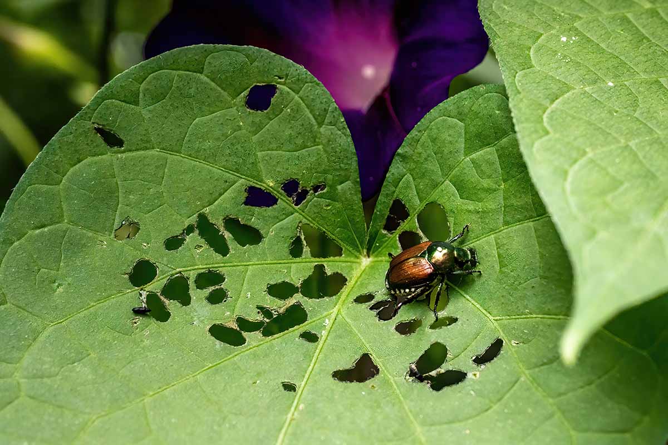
In camera coordinates, the beetle seen at (427, 270) has a depth of 11.8 centimeters.
